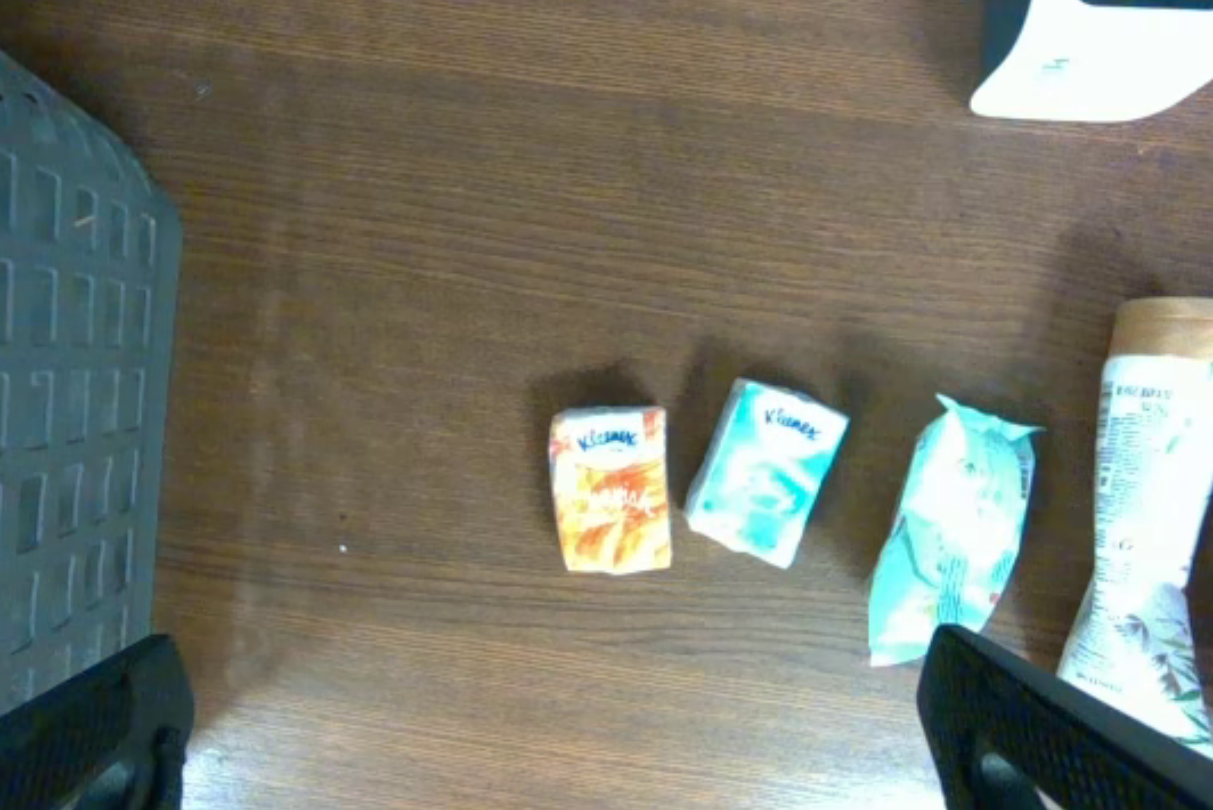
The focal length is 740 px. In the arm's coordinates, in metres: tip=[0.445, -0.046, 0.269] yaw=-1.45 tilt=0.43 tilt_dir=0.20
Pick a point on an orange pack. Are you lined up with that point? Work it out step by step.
Orange pack: at (607, 441)
Spot straight below the gripper: (580, 470)
Offset right in the picture ≈ 0.012 m
Offset up in the picture ≈ 0.014 m
Picture right, in the arm's axes = (cos(yaw), sin(yaw)) = (cos(-1.45), sin(-1.45)) = (0.121, -0.993)
Picture up, in the arm's axes = (-sin(yaw), cos(yaw)) = (0.993, 0.121)
Move = offset right × picture right + offset up × picture up = 0.012 × (0.121, -0.993) + 0.014 × (0.993, 0.121) = (0.015, -0.010) m
New position = tip + move = (0.445, -0.046) + (0.015, -0.010) = (0.460, -0.056) m
Length of the move = √(0.015² + (-0.010)²) = 0.018 m
Lined up (within 0.02 m)? 0.018 < 0.02, so yes
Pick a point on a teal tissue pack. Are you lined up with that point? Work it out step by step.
Teal tissue pack: at (778, 432)
Spot straight below the gripper: (580, 470)
Offset right in the picture ≈ 0.090 m
Offset up in the picture ≈ 0.018 m
Picture right, in the arm's axes = (cos(yaw), sin(yaw)) = (cos(-1.45), sin(-1.45)) = (0.121, -0.993)
Picture up, in the arm's axes = (-sin(yaw), cos(yaw)) = (0.993, 0.121)
Move = offset right × picture right + offset up × picture up = 0.090 × (0.121, -0.993) + 0.018 × (0.993, 0.121) = (0.029, -0.087) m
New position = tip + move = (0.445, -0.046) + (0.029, -0.087) = (0.474, -0.133) m
Length of the move = √(0.029² + (-0.087)²) = 0.092 m
Lined up (within 0.02 m)? 0.092 ≥ 0.02, so no
